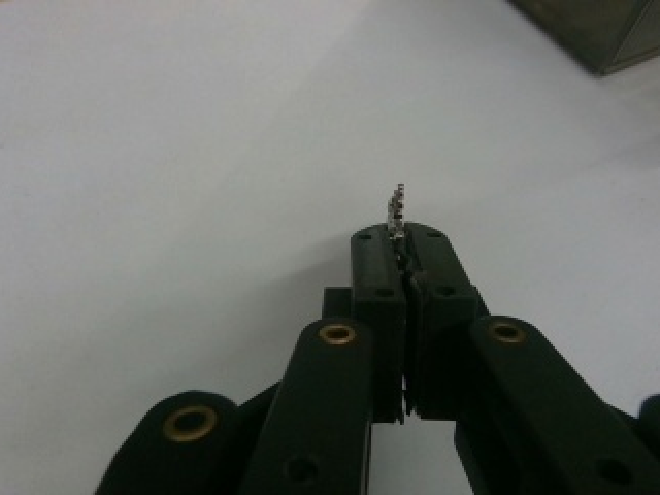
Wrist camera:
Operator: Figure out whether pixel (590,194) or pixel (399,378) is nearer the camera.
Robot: pixel (399,378)
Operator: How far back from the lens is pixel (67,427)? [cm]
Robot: ~12.4 cm
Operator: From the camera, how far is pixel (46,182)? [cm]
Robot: ~16.5 cm
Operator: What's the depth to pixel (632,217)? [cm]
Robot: ~14.8 cm
